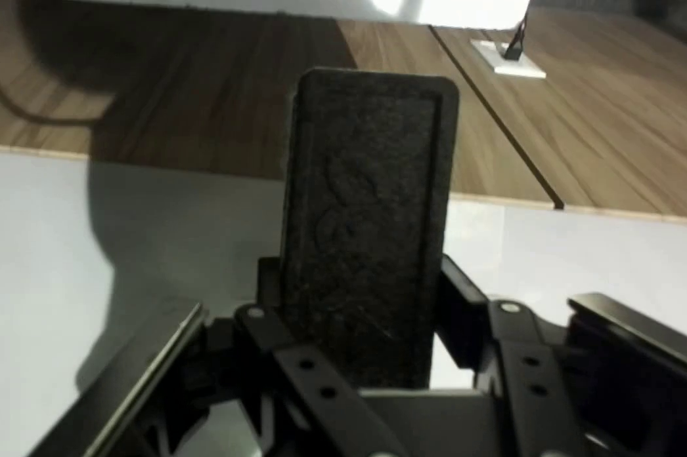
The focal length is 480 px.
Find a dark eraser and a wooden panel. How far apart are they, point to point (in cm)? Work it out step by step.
Dark eraser: at (372, 210), depth: about 14.8 cm
Wooden panel: at (608, 131), depth: about 58.8 cm
Offset in the image plane: about 39.7 cm
Depth offset = 58.8 - 14.8 = 44.0 cm
Total distance = sqrt(offset in the image plane^2 + depth offset^2) = sqrt(39.7^2 + 44.0^2) = 59.3 cm
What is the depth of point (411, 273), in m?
0.147
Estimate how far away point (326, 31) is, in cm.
82.0
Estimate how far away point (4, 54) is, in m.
0.648
